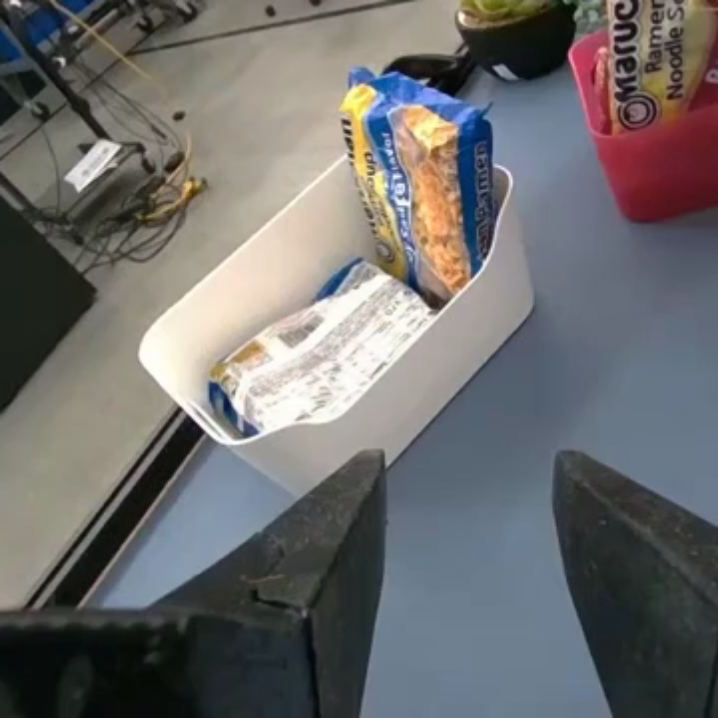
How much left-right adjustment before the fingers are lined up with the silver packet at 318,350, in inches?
left 2.5 in
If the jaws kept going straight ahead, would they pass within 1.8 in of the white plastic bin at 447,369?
nope
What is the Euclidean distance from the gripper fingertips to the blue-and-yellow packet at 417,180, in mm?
241 mm
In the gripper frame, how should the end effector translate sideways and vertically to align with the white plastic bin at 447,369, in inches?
right 0.3 in and down 2.4 in
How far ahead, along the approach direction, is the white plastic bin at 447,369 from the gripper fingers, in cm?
21.9 cm
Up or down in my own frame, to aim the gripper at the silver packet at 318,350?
down
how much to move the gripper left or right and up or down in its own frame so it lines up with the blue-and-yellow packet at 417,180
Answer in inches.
left 0.3 in and up 1.2 in
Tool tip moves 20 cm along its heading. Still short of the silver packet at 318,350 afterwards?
yep
